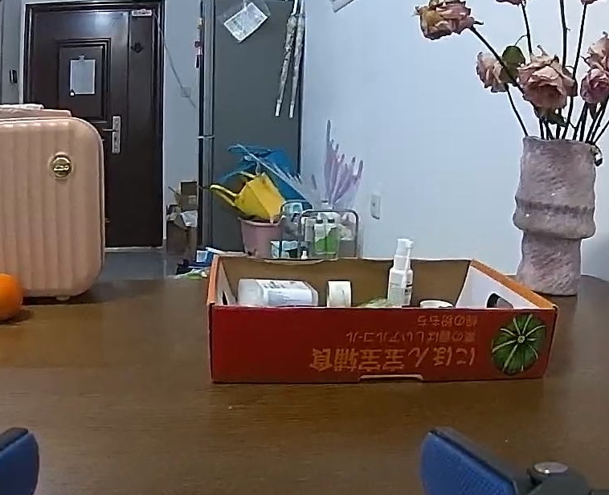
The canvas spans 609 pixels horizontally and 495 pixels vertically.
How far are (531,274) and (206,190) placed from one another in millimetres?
2654

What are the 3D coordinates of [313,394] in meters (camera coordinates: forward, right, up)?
(0.493, 0.009, -0.122)

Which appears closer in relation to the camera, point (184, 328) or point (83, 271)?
point (184, 328)

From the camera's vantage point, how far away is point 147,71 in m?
4.76

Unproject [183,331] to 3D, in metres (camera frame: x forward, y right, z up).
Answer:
(0.640, -0.131, -0.091)

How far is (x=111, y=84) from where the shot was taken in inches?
184.83

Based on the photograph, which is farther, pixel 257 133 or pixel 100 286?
pixel 257 133

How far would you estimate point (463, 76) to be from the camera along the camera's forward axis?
157.9cm

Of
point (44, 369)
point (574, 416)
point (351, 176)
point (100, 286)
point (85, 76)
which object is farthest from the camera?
point (85, 76)

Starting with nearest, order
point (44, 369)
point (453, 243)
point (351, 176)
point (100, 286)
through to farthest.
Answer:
1. point (44, 369)
2. point (100, 286)
3. point (453, 243)
4. point (351, 176)

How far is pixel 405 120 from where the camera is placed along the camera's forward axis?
1.98 m

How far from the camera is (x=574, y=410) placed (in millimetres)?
472

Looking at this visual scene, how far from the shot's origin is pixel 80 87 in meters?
4.63

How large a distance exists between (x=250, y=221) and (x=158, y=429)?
268.8 centimetres

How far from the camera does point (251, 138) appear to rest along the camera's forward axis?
331.8 cm

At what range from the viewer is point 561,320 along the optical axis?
749mm

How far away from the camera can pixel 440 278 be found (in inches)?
29.20

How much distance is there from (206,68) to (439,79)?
5.952 feet

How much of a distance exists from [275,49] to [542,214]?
8.760 ft

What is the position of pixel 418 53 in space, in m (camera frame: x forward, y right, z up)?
(1.846, 0.377, 0.624)

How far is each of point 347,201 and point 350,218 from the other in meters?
0.18

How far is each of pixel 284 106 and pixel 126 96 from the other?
201.2 cm

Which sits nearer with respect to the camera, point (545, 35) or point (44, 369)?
point (44, 369)
